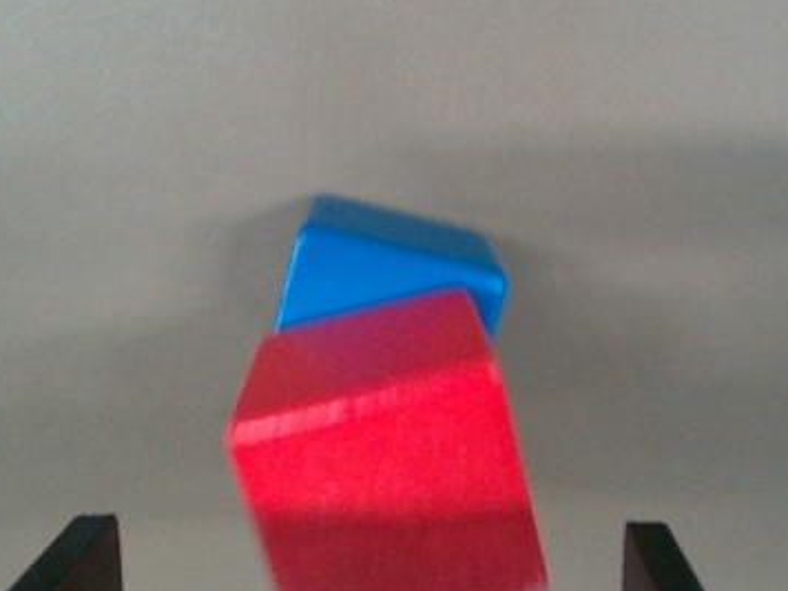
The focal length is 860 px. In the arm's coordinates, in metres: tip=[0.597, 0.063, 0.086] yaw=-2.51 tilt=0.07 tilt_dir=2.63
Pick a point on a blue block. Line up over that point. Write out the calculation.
Blue block: at (359, 255)
Going straight down, the gripper lands at: (380, 543)
Gap right in the picture ≈ -0.005 m
Gap up in the picture ≈ 0.048 m
Picture right, in the arm's axes = (cos(yaw), sin(yaw)) = (cos(-2.51), sin(-2.51)) = (-0.807, -0.590)
Picture up, in the arm's axes = (-sin(yaw), cos(yaw)) = (0.590, -0.807)
Move = gap right × picture right + gap up × picture up = -0.005 × (-0.807, -0.590) + 0.048 × (0.590, -0.807) = (0.032, -0.036) m
New position = tip + move = (0.597, 0.063) + (0.032, -0.036) = (0.629, 0.027) m
Distance to move = √(0.032² + (-0.036)²) = 0.048 m
Lined up already (within 0.02 m)? 0.048 ≥ 0.02, so no
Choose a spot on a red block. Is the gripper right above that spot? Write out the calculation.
Red block: at (370, 439)
Going straight down, the gripper lands at: (380, 543)
Gap right in the picture ≈ -0.001 m
Gap up in the picture ≈ 0.028 m
Picture right, in the arm's axes = (cos(yaw), sin(yaw)) = (cos(-2.51), sin(-2.51)) = (-0.807, -0.590)
Picture up, in the arm's axes = (-sin(yaw), cos(yaw)) = (0.590, -0.807)
Move = gap right × picture right + gap up × picture up = -0.001 × (-0.807, -0.590) + 0.028 × (0.590, -0.807) = (0.017, -0.022) m
New position = tip + move = (0.597, 0.063) + (0.017, -0.022) = (0.614, 0.041) m
Distance to move = √(0.017² + (-0.022)²) = 0.028 m
Lined up (within 0.02 m)? 0.028 ≥ 0.02, so no
